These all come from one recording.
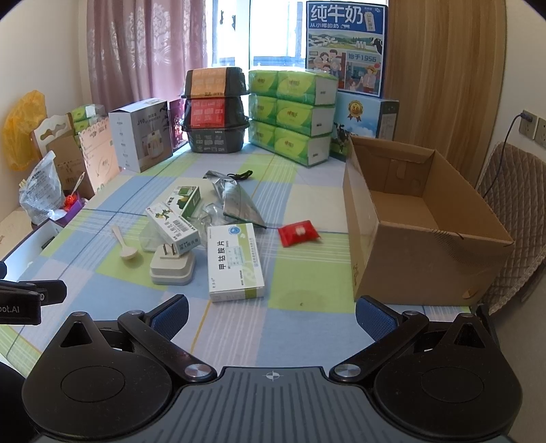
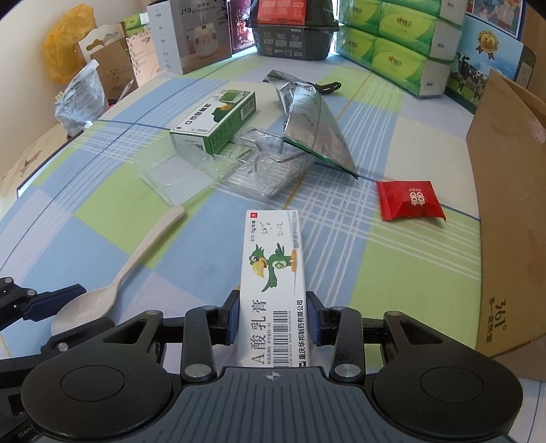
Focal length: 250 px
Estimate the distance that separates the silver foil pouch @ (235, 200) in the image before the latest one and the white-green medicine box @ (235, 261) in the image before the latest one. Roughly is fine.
Roughly 13 cm in a straight line.
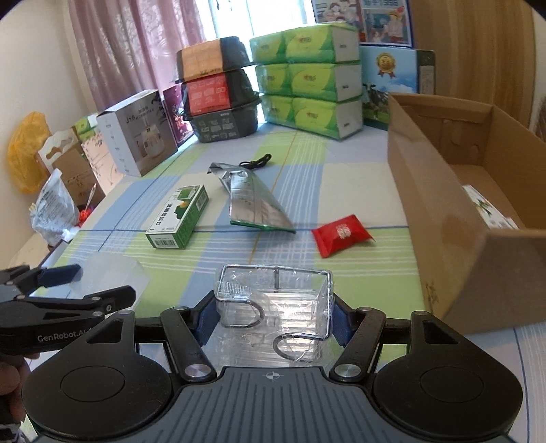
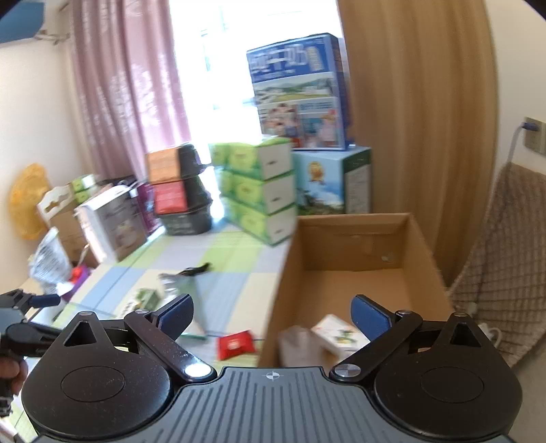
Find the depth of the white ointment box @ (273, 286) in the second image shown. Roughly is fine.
14 cm.
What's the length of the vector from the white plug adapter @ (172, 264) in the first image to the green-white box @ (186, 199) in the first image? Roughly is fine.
About 17 cm, straight-line.
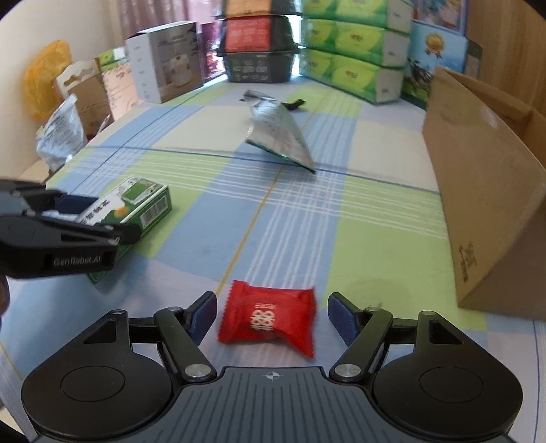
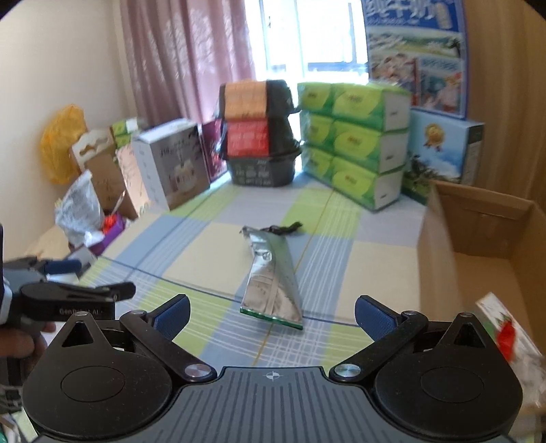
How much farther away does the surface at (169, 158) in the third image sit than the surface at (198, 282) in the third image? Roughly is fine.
The surface at (169, 158) in the third image is 31 cm farther back.
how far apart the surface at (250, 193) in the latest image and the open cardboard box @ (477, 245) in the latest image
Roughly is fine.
Roughly 51 cm.
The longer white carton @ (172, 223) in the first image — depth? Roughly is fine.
It's about 37 cm away.
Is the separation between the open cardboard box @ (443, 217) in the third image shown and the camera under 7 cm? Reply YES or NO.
NO
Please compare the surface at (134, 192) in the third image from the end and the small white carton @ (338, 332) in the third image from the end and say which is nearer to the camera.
That's the small white carton @ (338, 332) in the third image from the end.
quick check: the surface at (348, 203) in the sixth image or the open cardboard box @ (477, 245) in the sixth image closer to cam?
The open cardboard box @ (477, 245) in the sixth image, it seems.
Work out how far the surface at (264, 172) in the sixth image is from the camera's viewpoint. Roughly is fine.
60 cm from the camera.
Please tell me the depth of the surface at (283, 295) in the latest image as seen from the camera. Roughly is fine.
32 cm or so.
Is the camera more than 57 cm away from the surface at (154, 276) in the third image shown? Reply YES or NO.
NO
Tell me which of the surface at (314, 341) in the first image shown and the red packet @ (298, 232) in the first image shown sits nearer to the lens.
The surface at (314, 341) in the first image shown, it seems.
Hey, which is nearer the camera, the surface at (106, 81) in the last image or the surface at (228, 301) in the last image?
The surface at (228, 301) in the last image is closer to the camera.
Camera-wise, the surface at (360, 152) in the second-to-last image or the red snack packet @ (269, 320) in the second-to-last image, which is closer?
It's the red snack packet @ (269, 320) in the second-to-last image.
